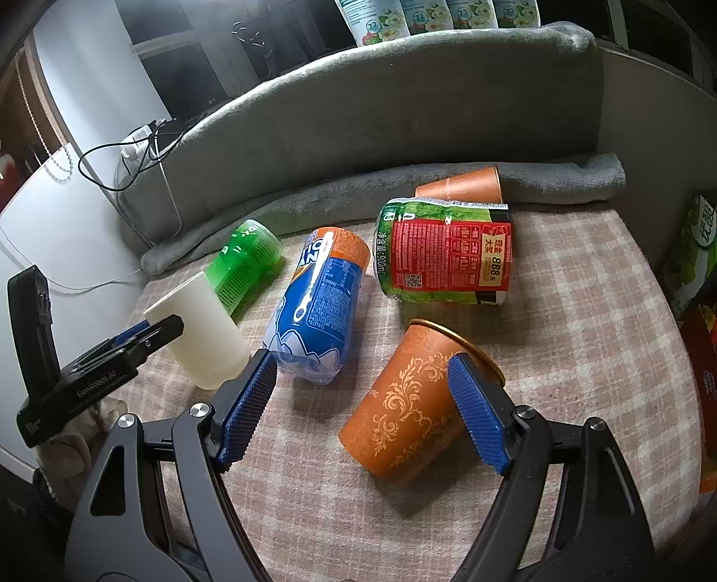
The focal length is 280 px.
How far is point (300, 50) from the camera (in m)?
0.761
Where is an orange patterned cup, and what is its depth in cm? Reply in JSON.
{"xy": [416, 402], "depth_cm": 12.7}
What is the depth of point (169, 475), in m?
0.186
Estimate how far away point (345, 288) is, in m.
0.216
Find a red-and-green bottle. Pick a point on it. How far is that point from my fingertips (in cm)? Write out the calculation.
Where the fingertips would meet: at (361, 358), depth ≈ 12.9 cm
Red-and-green bottle: at (447, 254), depth ≈ 17.3 cm
Forward = object depth − fingertip depth = 17.3 − 12.9 = 4.4 cm
Right of the fingertips ≈ 5.6 cm
Down from the fingertips ≈ -5.5 cm
Distance = √(forward² + right² + down²) = √(4.4² + 5.6² + (-5.5)²) = 9.0 cm
